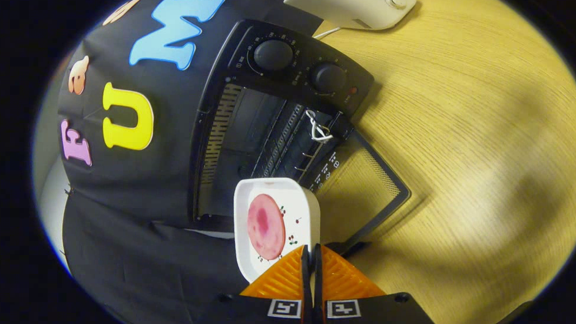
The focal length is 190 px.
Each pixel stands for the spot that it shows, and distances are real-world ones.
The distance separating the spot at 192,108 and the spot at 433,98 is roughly 67.2 centimeters.
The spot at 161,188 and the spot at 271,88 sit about 84.5 centimeters from each other.
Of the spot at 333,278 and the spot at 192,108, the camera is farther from the spot at 192,108.
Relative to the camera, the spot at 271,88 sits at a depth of 18.0 centimeters.
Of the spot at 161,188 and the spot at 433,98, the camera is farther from the spot at 161,188.
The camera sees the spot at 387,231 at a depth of 16.3 centimeters.
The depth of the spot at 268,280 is 8.7 centimeters.
